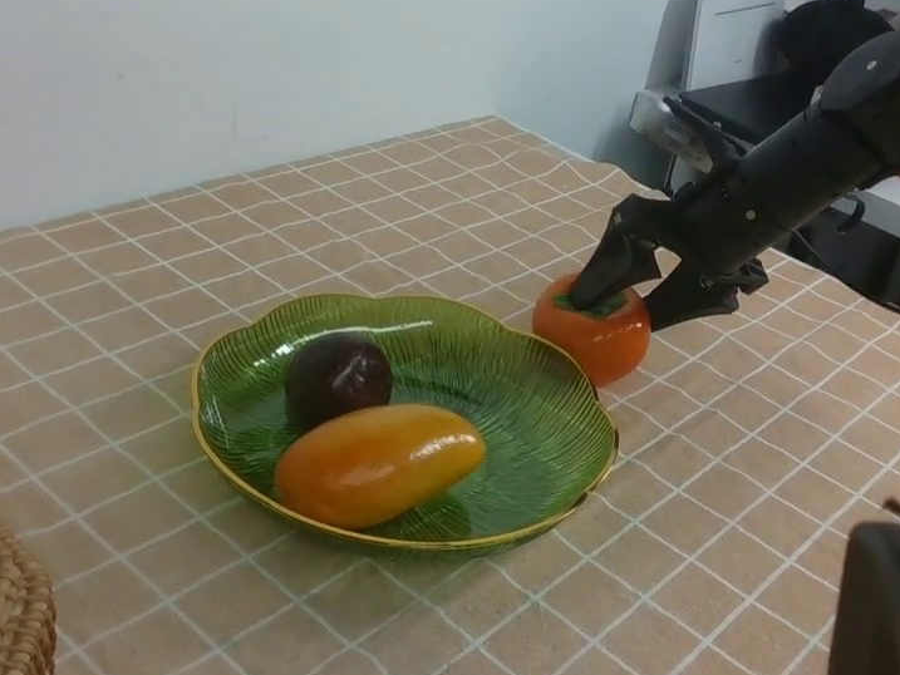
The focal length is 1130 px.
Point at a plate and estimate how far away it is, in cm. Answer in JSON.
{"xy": [472, 366], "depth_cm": 74.8}
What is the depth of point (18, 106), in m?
0.793
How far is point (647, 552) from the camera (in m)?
0.676
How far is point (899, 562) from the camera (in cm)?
10.2
